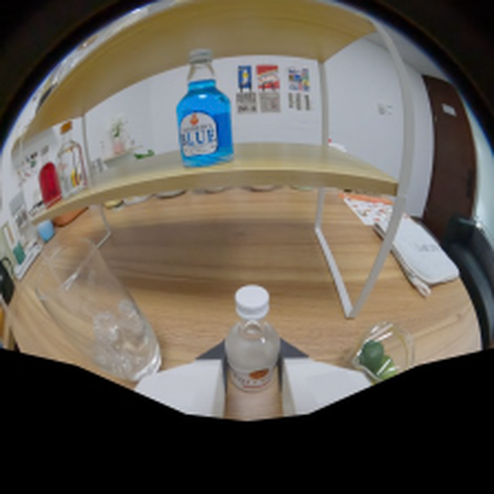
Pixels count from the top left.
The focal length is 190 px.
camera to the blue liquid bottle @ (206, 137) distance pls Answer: 108mm
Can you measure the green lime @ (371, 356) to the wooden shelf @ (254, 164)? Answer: 168mm
